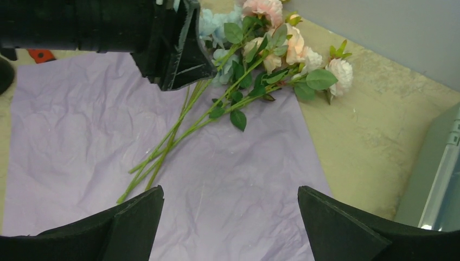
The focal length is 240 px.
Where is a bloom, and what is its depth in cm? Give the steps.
Position in the image: (339, 67)
Edge pixels: (337, 59), (344, 93)
Size in pixels = √((344 − 337)² + (93 − 59)²) = 35 px
Real size ≈ 6.1 cm
Distance from the camera = focal length × real size / size in pixels = 240 × 6.1 / 35 = 41.8 cm
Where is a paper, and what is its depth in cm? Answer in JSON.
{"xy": [93, 116], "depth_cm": 45.9}
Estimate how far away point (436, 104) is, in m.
0.44
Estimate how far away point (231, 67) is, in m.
0.44
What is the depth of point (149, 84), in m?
0.47
